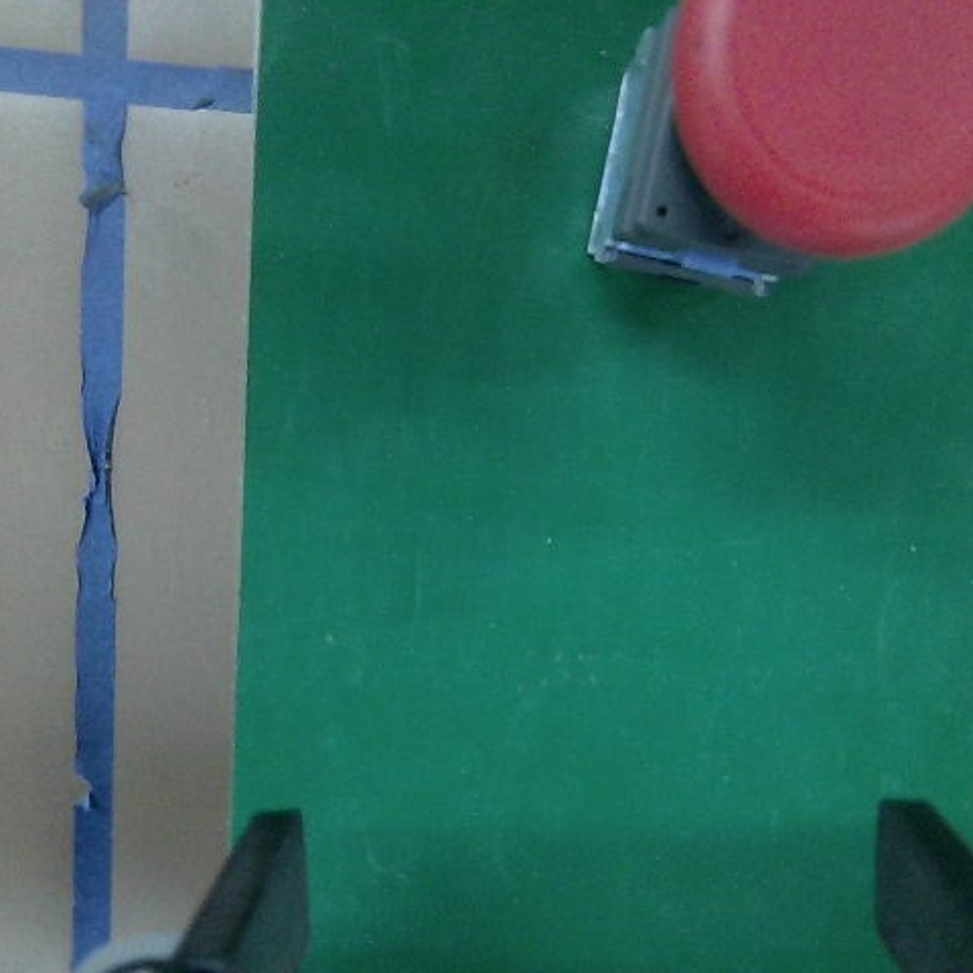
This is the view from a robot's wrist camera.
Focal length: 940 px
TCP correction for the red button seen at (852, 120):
3.0 centimeters to the right, then 10.8 centimeters up.
